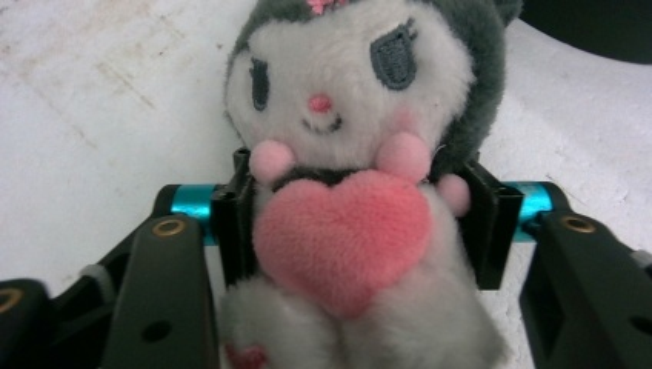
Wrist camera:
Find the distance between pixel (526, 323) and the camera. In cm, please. Estimated at 7.5cm.
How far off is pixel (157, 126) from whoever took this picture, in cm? It's 11.4cm away.
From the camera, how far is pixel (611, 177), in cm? Around 11.3cm.
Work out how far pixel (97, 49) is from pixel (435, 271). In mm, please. Looks like 138mm.
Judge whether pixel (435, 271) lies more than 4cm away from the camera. yep
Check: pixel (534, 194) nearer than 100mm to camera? yep
